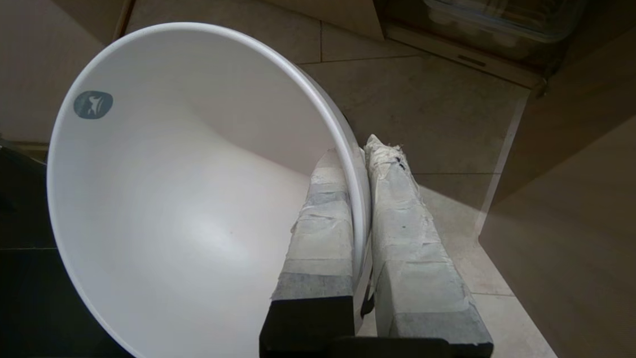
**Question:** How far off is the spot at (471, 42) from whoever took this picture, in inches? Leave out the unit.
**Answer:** 34.3

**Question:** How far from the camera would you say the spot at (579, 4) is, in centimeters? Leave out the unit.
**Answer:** 64.5

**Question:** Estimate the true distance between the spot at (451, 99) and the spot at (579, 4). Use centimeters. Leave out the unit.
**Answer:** 38.9

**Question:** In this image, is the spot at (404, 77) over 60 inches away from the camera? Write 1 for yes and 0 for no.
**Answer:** 0

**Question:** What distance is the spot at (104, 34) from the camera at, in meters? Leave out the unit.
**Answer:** 1.230

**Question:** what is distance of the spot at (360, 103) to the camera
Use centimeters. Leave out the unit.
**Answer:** 107.6

